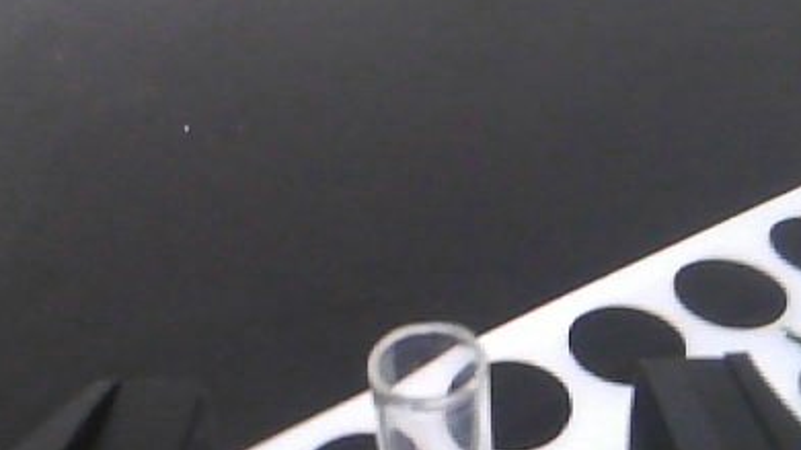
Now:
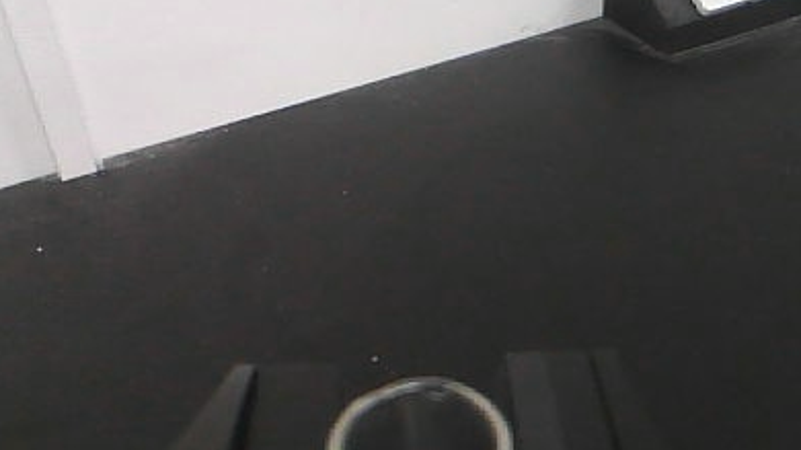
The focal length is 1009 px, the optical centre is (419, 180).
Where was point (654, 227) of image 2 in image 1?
[504, 0]
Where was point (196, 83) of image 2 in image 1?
out of view
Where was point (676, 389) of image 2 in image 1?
[529, 133]
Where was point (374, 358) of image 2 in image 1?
[186, 128]
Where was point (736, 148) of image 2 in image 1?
out of view
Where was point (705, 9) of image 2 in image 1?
out of view
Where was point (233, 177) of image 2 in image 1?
out of view
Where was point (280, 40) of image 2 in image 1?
out of view
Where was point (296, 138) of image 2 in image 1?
out of view
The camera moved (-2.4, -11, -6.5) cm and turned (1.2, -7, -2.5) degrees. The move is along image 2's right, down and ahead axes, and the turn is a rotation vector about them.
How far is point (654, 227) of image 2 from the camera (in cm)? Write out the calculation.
Match in image 1: (504, 0)
Lens distortion: small
With the camera's turn undone = (504, 0) rotated by (-1.2, 7, 2.5) degrees = (637, 25)
Disparity in y = 25 − 227 = -202 px
Pixels from centre = 25 − 180 = -155 px
Depth = (focal length × move down − pixels from centre × move ahead) ÷ disparity = (1009 × (-11) − (-155) × (-6.5)) ÷ (-202) = (-11099 − 1007.5) ÷ (-202) = -12106.5 ÷ (-202) = 59.9 cm
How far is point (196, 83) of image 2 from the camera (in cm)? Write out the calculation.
Match in image 1: out of view, so can't triangulate
Depth by eye ≈ 71.6 cm
